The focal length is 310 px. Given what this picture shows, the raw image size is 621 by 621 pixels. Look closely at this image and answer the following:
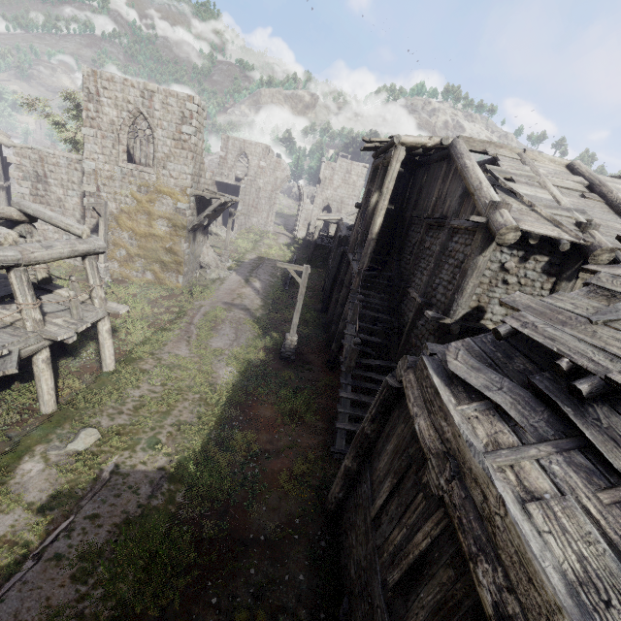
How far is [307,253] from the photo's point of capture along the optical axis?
3722 cm

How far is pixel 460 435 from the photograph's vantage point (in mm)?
3943

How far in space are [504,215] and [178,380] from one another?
12.2 metres

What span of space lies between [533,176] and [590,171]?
2.58 m

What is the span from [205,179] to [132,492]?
19.9m

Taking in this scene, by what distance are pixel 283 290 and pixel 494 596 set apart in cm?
2279

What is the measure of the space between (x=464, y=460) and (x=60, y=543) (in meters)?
8.10

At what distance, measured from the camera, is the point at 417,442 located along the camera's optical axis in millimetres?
4973

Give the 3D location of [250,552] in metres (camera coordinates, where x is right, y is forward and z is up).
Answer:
(-1.37, 7.14, -5.56)

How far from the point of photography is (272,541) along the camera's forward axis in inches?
293

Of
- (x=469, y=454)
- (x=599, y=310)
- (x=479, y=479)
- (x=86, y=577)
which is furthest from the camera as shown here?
(x=86, y=577)

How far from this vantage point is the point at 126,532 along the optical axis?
259 inches

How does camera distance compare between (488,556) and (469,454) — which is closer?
(488,556)

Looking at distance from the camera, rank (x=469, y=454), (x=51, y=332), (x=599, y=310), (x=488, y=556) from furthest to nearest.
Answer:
1. (x=51, y=332)
2. (x=599, y=310)
3. (x=469, y=454)
4. (x=488, y=556)

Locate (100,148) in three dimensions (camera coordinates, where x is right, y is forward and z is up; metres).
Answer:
(-12.06, 17.83, 9.28)

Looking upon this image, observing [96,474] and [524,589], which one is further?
[96,474]

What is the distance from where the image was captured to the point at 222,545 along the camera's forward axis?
23.4 feet

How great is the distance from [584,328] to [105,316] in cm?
1323

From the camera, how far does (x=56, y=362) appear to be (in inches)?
466

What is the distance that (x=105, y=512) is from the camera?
715cm

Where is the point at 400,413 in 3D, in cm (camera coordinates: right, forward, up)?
(172, 595, -198)

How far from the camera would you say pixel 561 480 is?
3.10 meters

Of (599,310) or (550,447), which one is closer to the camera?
(550,447)
